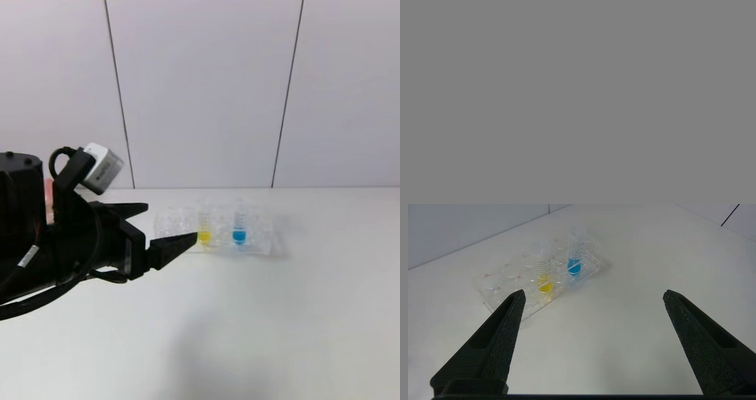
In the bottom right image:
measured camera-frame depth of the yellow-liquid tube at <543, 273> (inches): 11.9
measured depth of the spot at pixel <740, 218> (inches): 20.7
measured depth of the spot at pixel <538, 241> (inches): 18.2
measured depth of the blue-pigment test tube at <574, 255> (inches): 12.7
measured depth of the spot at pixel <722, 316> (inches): 14.9
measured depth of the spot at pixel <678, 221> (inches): 23.1
